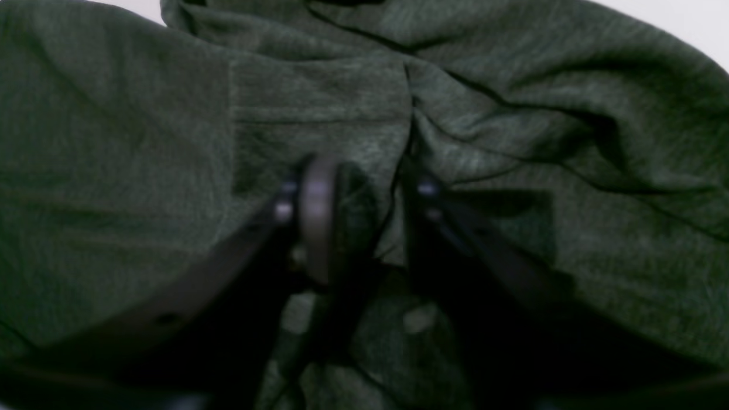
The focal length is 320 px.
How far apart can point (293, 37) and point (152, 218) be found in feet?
0.370

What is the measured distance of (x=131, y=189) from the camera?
0.163 m

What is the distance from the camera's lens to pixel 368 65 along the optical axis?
111 mm

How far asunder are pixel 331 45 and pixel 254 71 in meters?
0.031

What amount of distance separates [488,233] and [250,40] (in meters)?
0.112

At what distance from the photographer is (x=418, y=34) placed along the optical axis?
10.4 cm

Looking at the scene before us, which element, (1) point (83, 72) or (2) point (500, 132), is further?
(1) point (83, 72)

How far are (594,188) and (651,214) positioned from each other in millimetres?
17

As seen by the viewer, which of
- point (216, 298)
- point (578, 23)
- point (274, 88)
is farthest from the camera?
point (274, 88)

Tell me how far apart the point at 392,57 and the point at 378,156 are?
0.034 m

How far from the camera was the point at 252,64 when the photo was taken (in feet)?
0.402

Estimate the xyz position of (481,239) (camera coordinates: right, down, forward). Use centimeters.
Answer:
(2.7, 0.8, 7.5)

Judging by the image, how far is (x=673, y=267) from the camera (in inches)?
3.76

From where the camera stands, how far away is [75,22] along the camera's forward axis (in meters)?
0.159

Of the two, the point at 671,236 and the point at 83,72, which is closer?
the point at 671,236

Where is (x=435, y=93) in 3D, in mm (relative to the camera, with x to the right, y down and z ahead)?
(24, -37, 107)

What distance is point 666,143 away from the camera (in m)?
0.091

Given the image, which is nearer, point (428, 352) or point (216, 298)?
point (216, 298)

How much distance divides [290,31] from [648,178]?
0.127 m

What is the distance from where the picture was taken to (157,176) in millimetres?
156

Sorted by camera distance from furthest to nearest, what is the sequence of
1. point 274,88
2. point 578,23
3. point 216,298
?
point 274,88, point 578,23, point 216,298

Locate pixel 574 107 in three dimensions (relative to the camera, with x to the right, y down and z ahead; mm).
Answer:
(61, -29, 93)

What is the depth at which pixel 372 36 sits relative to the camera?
0.111 metres
